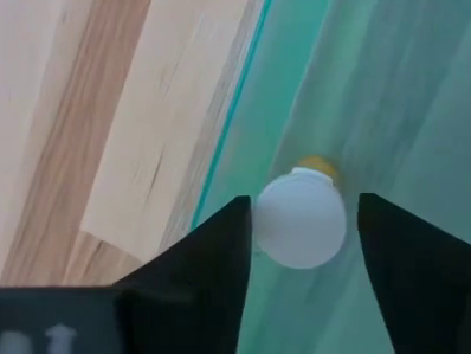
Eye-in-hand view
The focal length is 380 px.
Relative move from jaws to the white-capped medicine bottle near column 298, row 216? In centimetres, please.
Looks like 0.1cm to the left, 0.3cm down and 0.3cm forward.
